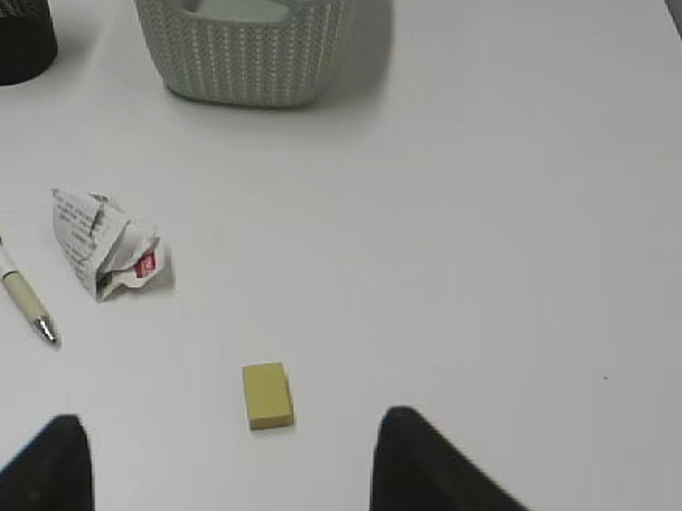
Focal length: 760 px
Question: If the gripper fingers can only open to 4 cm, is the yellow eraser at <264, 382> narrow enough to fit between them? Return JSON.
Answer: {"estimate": true}

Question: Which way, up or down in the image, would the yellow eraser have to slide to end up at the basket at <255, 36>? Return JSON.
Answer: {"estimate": "up"}

